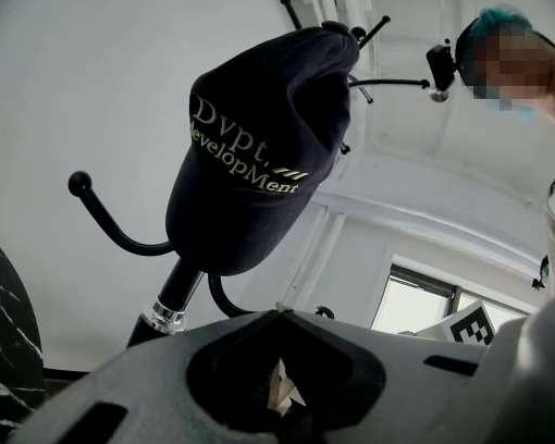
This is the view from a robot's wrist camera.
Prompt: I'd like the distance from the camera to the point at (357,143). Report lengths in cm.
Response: 171.0 centimetres, roughly.

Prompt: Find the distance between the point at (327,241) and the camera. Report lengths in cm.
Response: 158.0 centimetres.

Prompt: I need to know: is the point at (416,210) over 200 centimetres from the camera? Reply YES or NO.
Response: NO.

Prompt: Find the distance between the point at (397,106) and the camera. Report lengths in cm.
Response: It's 153.4 centimetres away.

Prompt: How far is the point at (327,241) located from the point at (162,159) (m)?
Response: 1.460 metres or so.

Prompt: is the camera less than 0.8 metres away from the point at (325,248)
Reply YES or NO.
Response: NO.

